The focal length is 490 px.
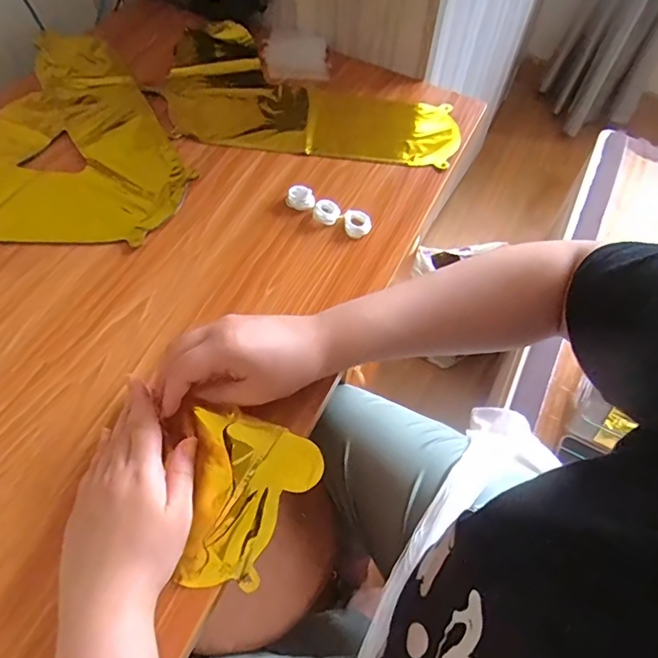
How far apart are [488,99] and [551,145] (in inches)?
12.22

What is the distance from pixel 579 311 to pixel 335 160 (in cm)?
33.1

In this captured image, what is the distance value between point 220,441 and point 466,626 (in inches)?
7.98

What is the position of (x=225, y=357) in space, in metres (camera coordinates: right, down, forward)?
(-0.077, 0.021, 0.357)

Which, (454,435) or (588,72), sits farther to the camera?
(588,72)

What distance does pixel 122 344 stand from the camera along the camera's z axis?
1.447 feet

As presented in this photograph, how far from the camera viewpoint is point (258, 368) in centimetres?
36.8

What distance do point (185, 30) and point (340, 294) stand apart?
49.6 centimetres

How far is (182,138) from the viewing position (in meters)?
0.568

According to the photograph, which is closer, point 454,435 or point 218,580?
point 218,580

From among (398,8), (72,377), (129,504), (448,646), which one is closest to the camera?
(448,646)

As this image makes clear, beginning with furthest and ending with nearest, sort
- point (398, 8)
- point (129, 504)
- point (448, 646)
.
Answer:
point (398, 8), point (129, 504), point (448, 646)

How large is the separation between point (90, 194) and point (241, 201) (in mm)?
160

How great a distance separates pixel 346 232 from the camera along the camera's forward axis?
20.27 inches

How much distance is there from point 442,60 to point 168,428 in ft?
3.451

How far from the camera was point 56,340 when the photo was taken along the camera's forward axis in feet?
1.452

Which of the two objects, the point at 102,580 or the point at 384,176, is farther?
the point at 384,176

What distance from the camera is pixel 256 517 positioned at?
358 mm

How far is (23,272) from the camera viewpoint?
1.547 feet

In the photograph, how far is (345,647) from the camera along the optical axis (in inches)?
27.07

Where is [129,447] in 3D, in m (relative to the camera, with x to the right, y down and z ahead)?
(-0.146, 0.086, 0.354)

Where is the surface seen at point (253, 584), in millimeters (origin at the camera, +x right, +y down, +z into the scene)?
(-55, 185, 352)

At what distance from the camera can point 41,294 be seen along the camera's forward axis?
1.519ft
